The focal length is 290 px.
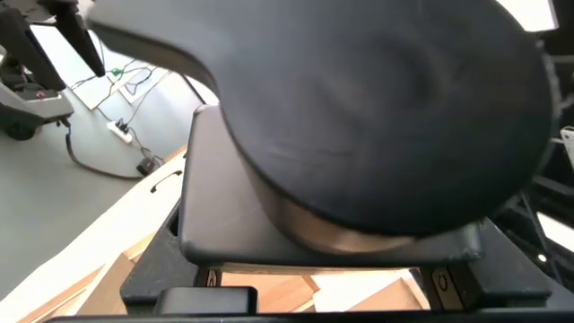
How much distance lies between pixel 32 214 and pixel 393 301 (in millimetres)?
1366

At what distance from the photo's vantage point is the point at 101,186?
1.610m

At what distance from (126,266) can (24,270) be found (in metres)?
0.807

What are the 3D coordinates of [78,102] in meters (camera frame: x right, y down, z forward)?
(-1.352, -0.380, 1.902)

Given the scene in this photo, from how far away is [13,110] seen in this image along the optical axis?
119.3 cm

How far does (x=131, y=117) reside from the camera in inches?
91.61

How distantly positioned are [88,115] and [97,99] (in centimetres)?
19.3

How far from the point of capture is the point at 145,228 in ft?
1.880

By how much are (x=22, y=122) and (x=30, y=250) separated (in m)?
0.551

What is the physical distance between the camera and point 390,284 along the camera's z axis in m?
0.652

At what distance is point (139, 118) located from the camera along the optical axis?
7.925ft

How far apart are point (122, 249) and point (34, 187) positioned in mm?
1037

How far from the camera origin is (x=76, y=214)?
1.351 meters

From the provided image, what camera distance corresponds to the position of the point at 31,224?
1.143 metres

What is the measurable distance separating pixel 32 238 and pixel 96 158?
693mm

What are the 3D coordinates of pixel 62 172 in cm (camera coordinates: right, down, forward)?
(-110.0, 5.9, 143.4)

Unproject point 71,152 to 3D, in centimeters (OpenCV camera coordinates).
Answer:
(-114.7, -4.7, 156.0)

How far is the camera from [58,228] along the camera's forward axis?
4.053 ft
